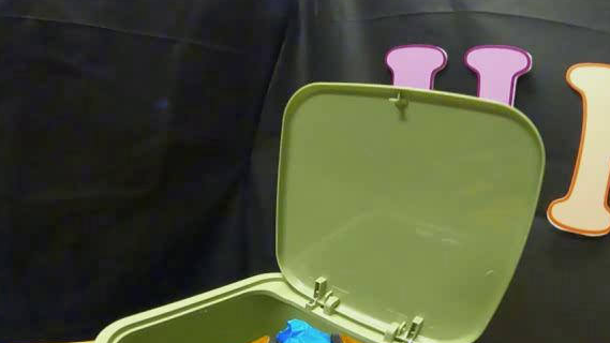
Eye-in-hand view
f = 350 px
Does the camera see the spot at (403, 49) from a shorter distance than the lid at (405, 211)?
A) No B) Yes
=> A
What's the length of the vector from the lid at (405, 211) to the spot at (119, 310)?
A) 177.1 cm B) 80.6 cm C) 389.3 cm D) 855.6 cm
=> B
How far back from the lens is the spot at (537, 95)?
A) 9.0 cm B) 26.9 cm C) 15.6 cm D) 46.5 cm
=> D
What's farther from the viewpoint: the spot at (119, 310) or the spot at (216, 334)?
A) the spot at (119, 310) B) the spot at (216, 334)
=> A
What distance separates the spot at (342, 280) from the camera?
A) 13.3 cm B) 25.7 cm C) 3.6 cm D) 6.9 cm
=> B
